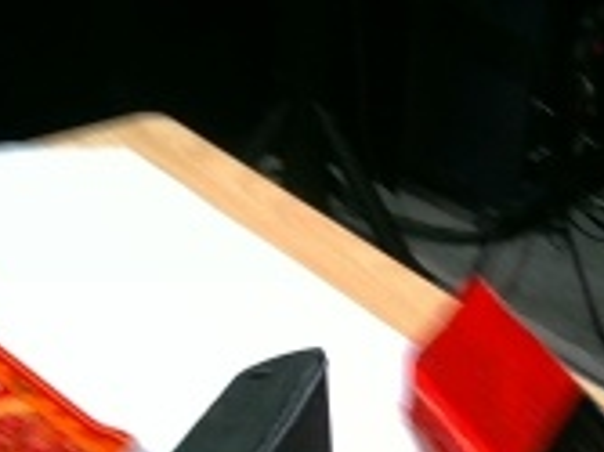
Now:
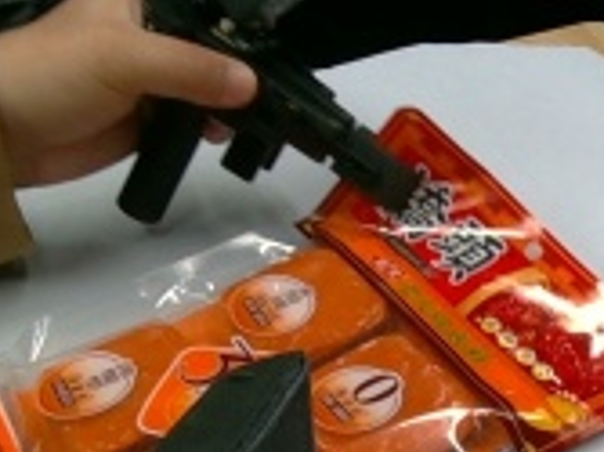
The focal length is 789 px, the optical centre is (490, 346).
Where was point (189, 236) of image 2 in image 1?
out of view
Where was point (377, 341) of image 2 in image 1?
out of view
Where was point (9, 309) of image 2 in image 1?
out of view
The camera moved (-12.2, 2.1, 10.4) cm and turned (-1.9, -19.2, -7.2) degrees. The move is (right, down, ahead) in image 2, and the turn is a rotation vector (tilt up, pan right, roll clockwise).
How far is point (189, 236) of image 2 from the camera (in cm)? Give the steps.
Same point in image 1: out of view, so can't triangulate
Estimated depth ≈ 41.5 cm
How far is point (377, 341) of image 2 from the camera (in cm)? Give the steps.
Same point in image 1: out of view, so can't triangulate
Estimated depth ≈ 32.6 cm
